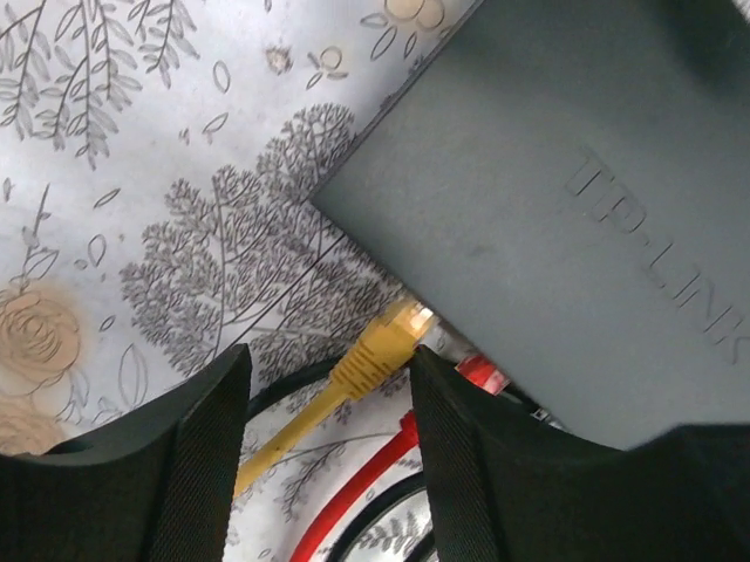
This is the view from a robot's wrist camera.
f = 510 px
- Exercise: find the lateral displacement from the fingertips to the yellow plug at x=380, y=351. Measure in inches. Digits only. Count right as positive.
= 0.5
